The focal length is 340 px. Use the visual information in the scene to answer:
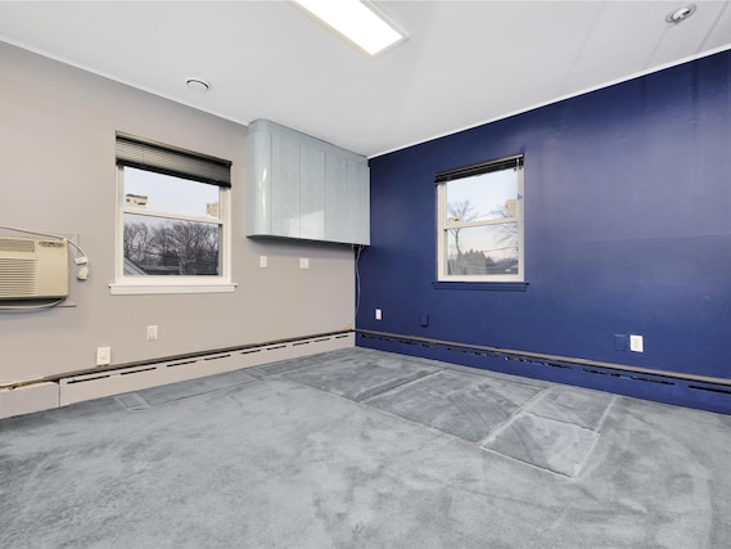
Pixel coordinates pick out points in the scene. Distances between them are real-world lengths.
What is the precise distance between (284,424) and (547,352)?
2.32m

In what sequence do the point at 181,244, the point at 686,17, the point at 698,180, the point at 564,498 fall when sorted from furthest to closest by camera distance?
1. the point at 181,244
2. the point at 698,180
3. the point at 686,17
4. the point at 564,498

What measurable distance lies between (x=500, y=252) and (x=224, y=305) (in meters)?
2.79

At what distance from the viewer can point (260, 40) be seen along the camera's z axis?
2256mm

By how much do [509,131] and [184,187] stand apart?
3112 mm

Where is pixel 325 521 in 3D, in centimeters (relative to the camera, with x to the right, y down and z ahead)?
(-15, 94, 130)

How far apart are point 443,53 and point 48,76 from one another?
9.07 feet

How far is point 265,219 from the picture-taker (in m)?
3.37

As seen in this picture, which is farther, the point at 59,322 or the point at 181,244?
the point at 181,244

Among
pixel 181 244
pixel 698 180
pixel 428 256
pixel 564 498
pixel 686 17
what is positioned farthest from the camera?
pixel 428 256

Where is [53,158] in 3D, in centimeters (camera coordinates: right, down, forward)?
(-219, -81, 244)

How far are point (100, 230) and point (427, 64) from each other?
275cm

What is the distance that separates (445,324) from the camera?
374 cm

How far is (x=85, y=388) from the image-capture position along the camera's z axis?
2532 millimetres

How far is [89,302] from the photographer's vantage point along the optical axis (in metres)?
2.58

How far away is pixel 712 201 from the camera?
7.68 ft

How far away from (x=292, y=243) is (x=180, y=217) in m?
1.17

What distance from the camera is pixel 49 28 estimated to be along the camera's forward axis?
2.17m

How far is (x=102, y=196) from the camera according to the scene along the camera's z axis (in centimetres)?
264

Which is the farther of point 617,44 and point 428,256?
point 428,256

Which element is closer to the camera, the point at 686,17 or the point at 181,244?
the point at 686,17

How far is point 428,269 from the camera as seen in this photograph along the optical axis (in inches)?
154

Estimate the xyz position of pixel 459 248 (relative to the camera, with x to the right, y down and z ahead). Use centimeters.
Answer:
(105, -29, 378)
